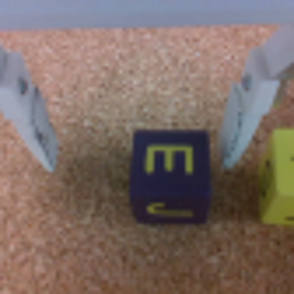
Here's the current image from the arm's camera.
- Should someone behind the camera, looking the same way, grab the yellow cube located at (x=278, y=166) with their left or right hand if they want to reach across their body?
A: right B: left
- B
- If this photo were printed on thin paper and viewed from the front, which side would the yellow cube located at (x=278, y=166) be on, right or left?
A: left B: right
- B
